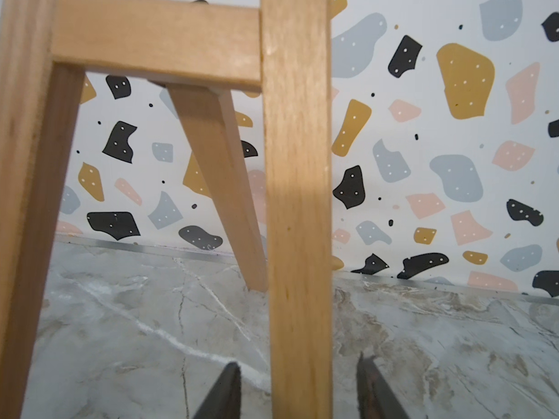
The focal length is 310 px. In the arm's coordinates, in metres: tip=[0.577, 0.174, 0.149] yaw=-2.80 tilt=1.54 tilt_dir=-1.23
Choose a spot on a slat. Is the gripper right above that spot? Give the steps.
Slat: at (159, 40)
Going straight down, the gripper lands at: (301, 377)
Gap right in the image ≈ -0.047 m
Gap up in the image ≈ 0.033 m
Image right, in the arm's axes = (cos(yaw), sin(yaw)) = (cos(-2.80), sin(-2.80)) = (-0.942, -0.335)
Image up, in the arm's axes = (-sin(yaw), cos(yaw)) = (0.335, -0.942)
Move = gap right × image right + gap up × image up = -0.047 × (-0.942, -0.335) + 0.033 × (0.335, -0.942) = (0.055, -0.015) m
Target = tip + move = (0.577, 0.174) + (0.055, -0.015) = (0.632, 0.159) m
Distance to move = √(0.055² + (-0.015)²) = 0.057 m
Lined up (within 0.02 m)? 0.057 ≥ 0.02, so no
